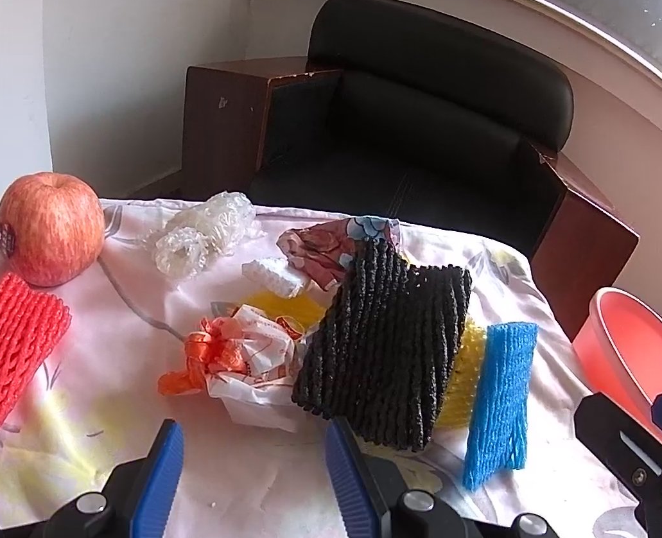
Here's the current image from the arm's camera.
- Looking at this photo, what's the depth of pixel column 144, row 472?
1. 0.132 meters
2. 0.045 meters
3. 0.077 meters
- 3
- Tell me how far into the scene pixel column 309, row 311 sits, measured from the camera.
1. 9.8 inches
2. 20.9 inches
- 1
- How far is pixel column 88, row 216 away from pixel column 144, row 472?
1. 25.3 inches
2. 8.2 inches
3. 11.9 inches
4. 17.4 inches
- 2
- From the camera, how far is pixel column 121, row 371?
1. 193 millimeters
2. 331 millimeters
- 1
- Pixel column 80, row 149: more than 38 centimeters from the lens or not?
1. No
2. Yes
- 2
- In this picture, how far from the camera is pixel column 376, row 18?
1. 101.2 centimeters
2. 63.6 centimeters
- 1
